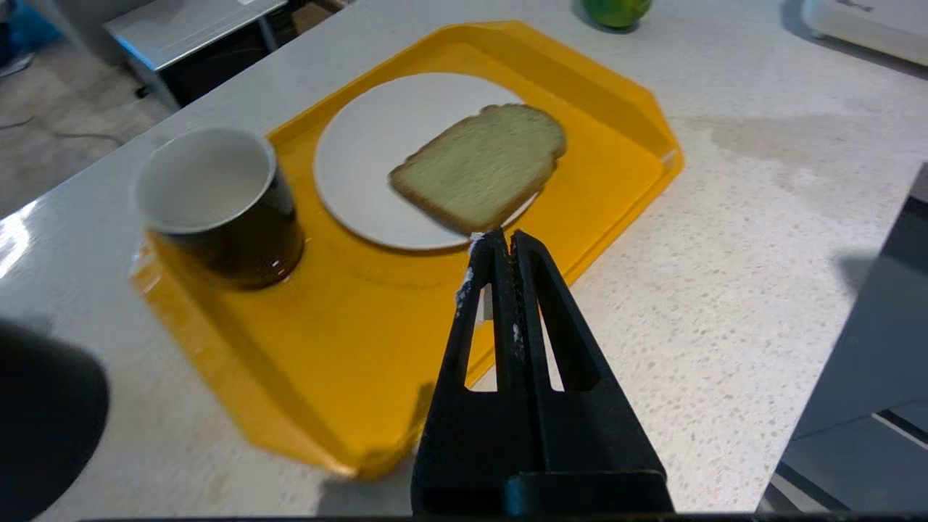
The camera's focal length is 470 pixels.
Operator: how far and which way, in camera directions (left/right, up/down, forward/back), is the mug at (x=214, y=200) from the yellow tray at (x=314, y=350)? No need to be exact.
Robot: 75 millimeters to the left / 110 millimeters up / 3 millimeters forward
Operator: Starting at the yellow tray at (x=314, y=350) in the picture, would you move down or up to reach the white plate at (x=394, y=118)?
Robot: up
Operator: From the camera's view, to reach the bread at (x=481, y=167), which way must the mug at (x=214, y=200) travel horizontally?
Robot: right
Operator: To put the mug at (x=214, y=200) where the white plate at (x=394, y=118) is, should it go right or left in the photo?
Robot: right
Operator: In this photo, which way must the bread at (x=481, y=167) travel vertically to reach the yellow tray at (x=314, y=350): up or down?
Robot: down
